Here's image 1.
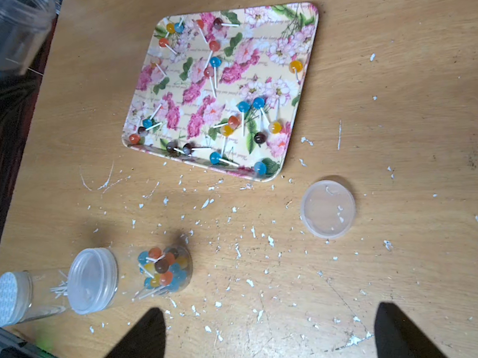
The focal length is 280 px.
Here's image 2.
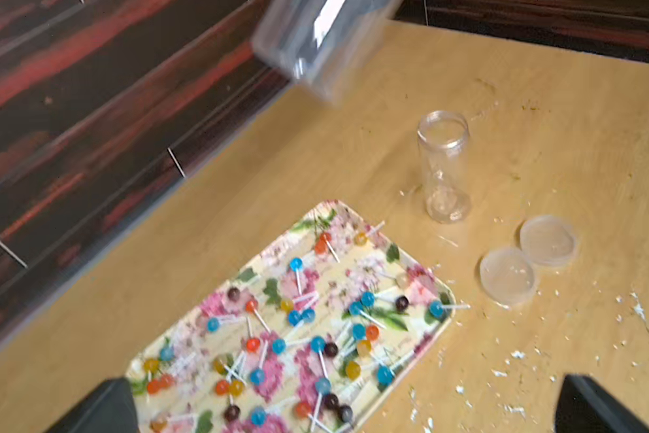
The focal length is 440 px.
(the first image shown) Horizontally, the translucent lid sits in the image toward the left.
